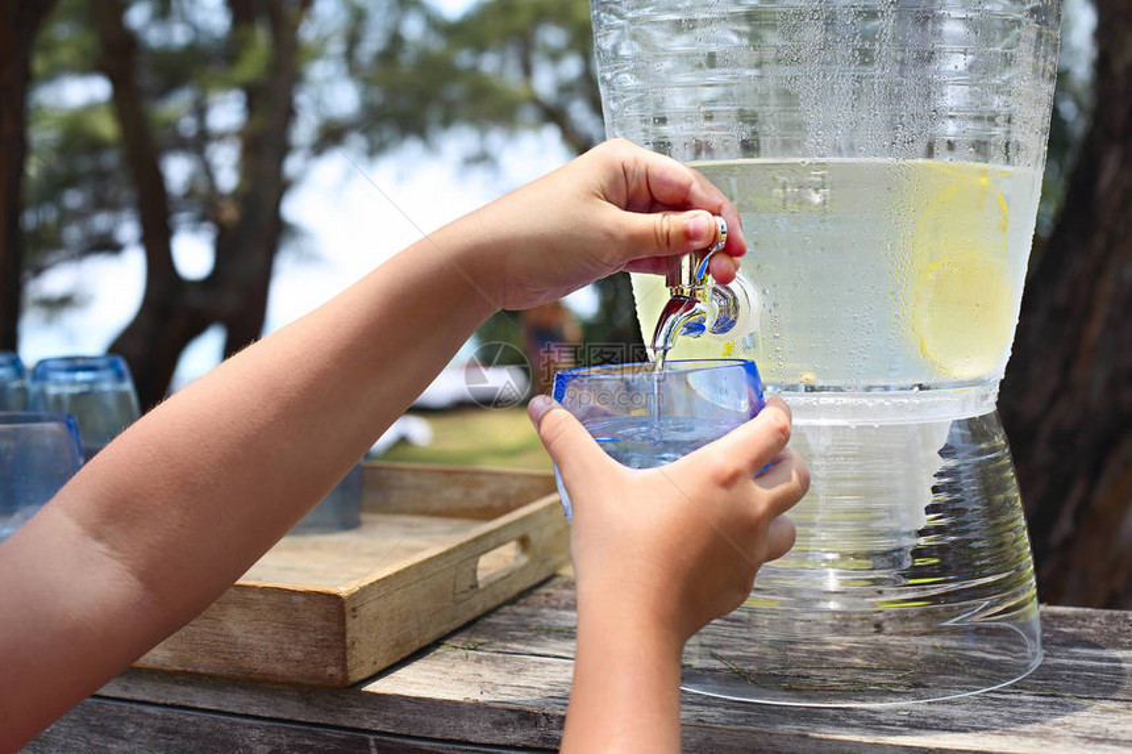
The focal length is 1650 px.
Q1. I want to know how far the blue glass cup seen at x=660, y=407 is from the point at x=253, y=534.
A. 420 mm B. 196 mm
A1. B. 196 mm

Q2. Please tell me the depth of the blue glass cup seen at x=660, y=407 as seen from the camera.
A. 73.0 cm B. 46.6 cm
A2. A. 73.0 cm

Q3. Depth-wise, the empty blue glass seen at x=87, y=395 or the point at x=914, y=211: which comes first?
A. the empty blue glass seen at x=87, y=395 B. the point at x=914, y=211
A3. B. the point at x=914, y=211

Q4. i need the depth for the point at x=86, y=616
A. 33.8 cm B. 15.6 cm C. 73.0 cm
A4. C. 73.0 cm

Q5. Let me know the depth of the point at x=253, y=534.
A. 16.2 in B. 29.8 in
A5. B. 29.8 in

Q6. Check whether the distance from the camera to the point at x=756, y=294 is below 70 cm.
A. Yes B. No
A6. B. No

